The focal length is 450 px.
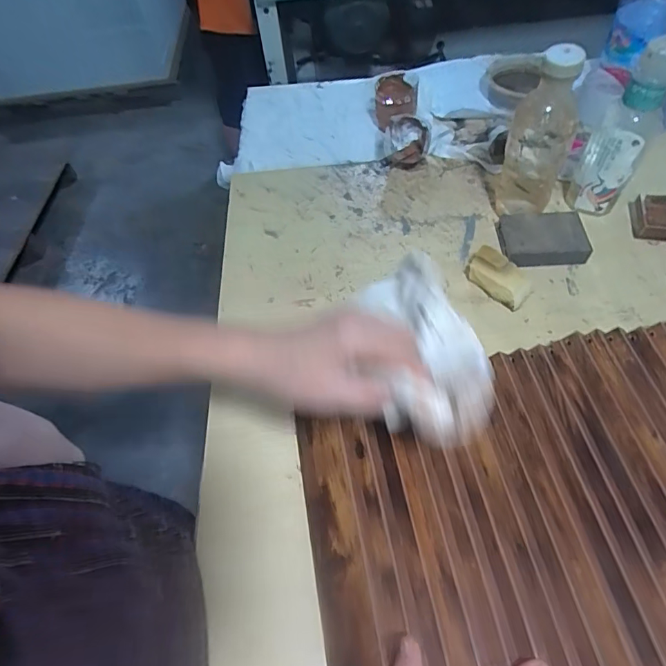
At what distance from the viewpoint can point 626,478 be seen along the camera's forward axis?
39.2 centimetres

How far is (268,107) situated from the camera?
794 millimetres

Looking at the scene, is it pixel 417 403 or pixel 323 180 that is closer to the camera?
pixel 417 403

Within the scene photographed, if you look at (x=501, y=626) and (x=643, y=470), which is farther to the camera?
(x=643, y=470)

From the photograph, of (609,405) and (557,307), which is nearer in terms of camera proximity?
(609,405)

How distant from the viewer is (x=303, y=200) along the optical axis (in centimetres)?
66.7

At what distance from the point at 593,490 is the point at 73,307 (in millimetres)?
450

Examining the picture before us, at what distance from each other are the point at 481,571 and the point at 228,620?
22.1 centimetres

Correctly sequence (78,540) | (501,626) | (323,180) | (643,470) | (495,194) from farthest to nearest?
(323,180)
(495,194)
(643,470)
(501,626)
(78,540)

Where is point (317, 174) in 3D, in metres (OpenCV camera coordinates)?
(-0.024, -0.242, 0.693)

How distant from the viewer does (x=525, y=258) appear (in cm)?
56.4

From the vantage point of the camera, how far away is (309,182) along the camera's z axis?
68.3cm

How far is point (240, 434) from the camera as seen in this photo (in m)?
0.482

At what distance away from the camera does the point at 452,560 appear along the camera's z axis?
37.1 cm

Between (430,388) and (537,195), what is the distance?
386 mm

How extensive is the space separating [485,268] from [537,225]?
0.105 m

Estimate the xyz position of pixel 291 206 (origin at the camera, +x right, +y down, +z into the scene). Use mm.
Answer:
(-60, -185, 662)

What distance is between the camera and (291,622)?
1.297 ft

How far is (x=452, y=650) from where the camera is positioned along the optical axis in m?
0.341

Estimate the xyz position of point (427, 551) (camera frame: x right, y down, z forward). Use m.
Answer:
(0.078, 0.181, 0.376)

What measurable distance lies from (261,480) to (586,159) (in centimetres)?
54.9

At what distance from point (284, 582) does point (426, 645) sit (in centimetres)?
13.5

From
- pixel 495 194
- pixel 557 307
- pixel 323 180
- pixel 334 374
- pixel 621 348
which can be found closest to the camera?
pixel 334 374
